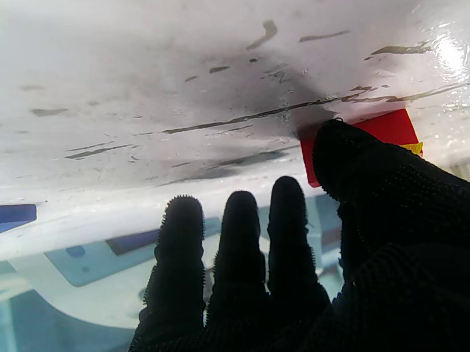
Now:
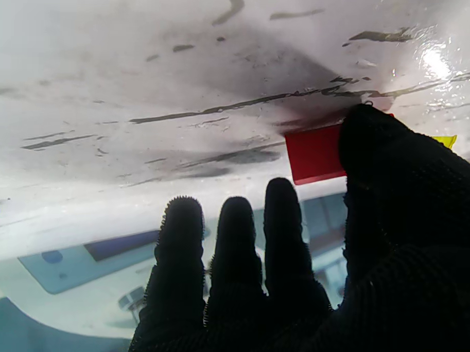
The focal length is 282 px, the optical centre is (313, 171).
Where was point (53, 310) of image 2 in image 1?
[78, 302]
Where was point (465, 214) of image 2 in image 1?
on the gripper
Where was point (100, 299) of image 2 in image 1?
[121, 292]
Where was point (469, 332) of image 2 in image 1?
on the gripper
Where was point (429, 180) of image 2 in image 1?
on the gripper
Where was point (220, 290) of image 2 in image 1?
on the gripper
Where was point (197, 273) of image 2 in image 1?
on the gripper
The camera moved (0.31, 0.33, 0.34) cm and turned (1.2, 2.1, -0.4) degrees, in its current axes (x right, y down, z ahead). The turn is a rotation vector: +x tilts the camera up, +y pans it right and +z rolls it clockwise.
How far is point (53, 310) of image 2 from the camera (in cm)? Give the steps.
In image 1: (78, 302)
Lens distortion: too large to triangulate
Estimated depth ≈ 42.2 cm
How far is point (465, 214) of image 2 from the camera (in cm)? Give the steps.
In image 1: it moves with the camera, so can't triangulate
Estimated depth ≈ 5.7 cm
